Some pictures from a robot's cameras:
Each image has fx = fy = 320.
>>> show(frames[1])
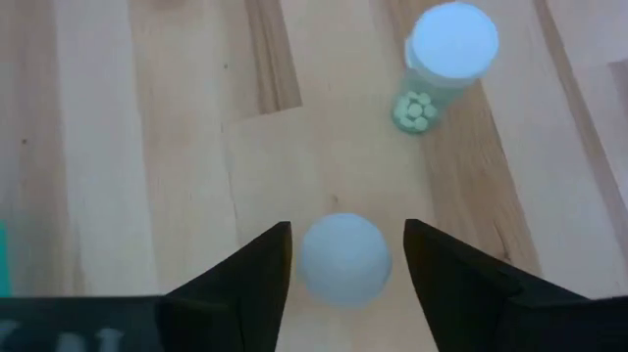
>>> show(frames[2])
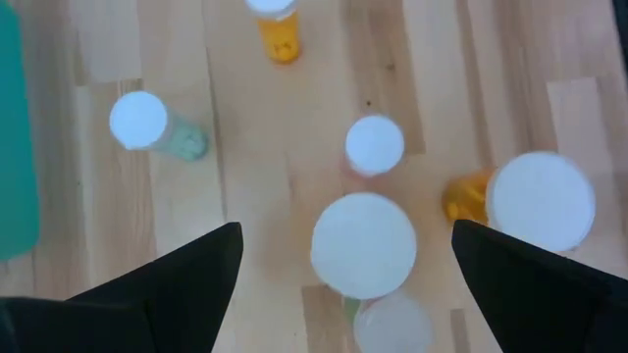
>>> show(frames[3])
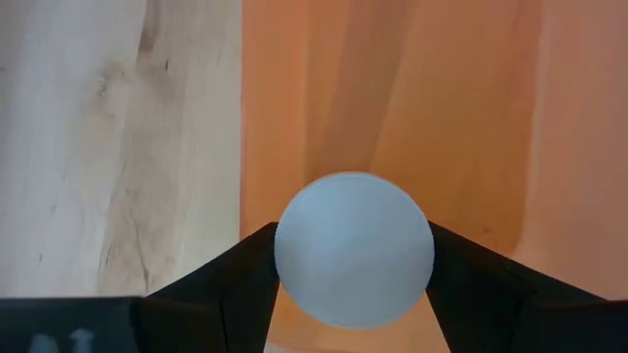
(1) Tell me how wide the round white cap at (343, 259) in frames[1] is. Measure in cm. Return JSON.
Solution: {"answer_cm": 2.6}
